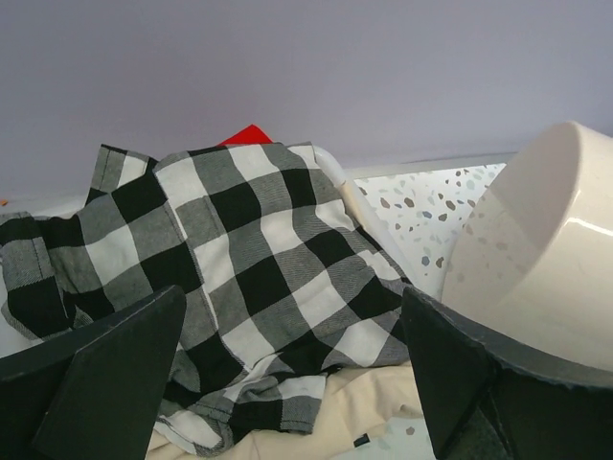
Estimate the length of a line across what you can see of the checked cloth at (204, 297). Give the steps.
Physical size ≈ 29.4 cm
Edge pixels: (99, 151), (302, 432)
Size in pixels = sqrt((302 - 99)^2 + (432 - 151)^2) = 347 px
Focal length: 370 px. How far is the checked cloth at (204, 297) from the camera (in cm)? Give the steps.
Distance = focal length * physical size / size in pixels = 370 * 29.4 / 347 = 31.3 cm
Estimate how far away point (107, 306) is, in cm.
29.7
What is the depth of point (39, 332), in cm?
24.3
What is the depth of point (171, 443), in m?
0.253
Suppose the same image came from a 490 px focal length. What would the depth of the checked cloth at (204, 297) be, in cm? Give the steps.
Distance = focal length * physical size / size in pixels = 490 * 29.4 / 347 = 41.5 cm
